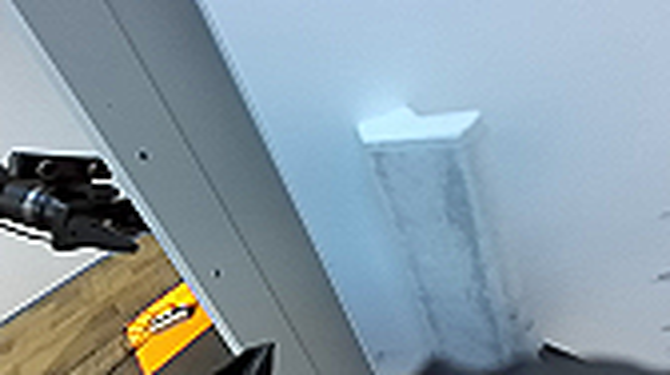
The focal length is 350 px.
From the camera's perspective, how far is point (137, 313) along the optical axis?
7.014 ft

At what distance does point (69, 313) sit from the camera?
2482mm

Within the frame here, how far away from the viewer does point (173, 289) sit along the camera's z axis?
222.2cm

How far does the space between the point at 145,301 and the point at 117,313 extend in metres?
0.201

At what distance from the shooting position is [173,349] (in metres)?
1.748

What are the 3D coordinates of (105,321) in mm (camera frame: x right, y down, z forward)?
(-1391, 825, 2193)

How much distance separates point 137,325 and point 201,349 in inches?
23.81

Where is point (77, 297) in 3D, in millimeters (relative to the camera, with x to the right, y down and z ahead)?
(-1902, 817, 2658)

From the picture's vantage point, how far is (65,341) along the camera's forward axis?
2.167 metres

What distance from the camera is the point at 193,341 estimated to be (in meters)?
1.749

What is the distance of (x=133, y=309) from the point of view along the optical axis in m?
2.189

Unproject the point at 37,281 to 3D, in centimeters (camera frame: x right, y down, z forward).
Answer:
(-146.3, 46.0, 176.0)

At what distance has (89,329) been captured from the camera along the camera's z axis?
218.8cm

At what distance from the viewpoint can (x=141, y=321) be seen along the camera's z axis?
2.055 meters
